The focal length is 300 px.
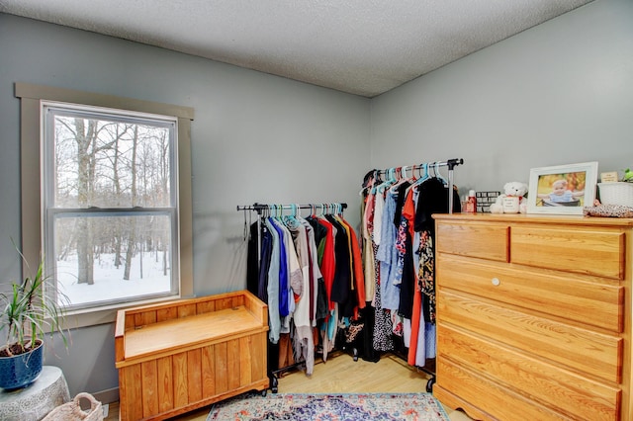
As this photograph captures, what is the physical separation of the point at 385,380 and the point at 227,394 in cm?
118

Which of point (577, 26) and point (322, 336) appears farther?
point (322, 336)

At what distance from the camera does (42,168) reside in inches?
75.5

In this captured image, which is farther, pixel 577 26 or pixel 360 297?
pixel 360 297

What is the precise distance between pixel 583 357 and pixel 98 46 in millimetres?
3321

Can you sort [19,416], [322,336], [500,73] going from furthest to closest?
[322,336], [500,73], [19,416]

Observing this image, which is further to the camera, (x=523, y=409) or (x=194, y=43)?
(x=194, y=43)

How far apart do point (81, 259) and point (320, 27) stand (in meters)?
2.26

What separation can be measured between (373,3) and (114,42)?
1.77 metres

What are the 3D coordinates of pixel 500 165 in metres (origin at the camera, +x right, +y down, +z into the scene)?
(1.35, -0.33, 2.23)

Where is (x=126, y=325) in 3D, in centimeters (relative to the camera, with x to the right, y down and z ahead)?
(-133, 80, 212)

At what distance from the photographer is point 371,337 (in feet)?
8.71

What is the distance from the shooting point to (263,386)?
2.12 metres

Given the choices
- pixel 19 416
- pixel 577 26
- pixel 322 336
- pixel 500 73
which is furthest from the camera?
pixel 322 336

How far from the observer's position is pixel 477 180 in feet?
7.83

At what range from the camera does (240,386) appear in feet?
6.73

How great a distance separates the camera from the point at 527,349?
160 centimetres

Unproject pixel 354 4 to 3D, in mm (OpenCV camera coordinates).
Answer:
(224, -1214, 1794)

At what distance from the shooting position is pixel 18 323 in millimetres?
1573

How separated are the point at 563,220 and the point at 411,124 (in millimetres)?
1721

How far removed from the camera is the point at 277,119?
277 cm

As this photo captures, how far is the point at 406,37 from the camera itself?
2.15m

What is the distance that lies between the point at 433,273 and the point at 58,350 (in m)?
2.54
